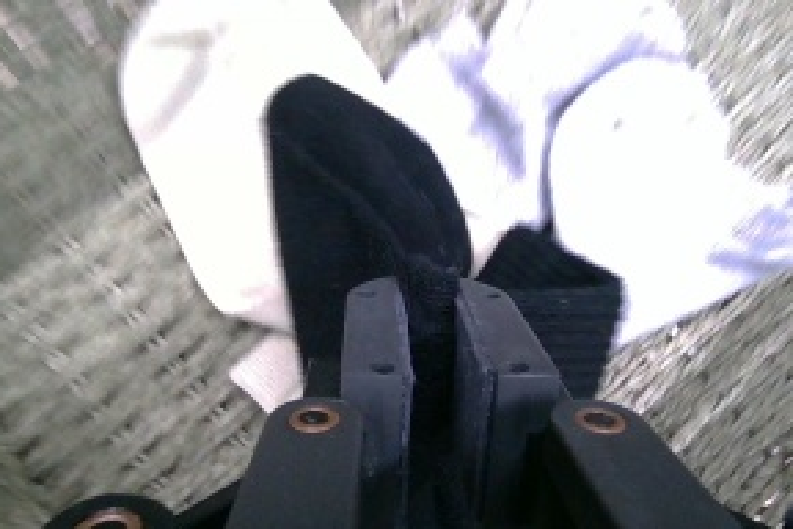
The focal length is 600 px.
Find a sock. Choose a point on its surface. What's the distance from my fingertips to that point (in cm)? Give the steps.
Where the fingertips would meet: pixel (436, 341), depth ≈ 11.2 cm
Sock: pixel (667, 213), depth ≈ 17.9 cm
Ahead = object depth − fingertip depth = 17.9 − 11.2 = 6.7 cm
Right of the fingertips ≈ 7.6 cm
Down from the fingertips ≈ -3.7 cm
Total distance = √(ahead² + right² + down²) = √(6.7² + 7.6² + (-3.7)²) = 10.8 cm
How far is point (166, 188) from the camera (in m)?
0.184
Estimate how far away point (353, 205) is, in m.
0.152
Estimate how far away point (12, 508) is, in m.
0.152
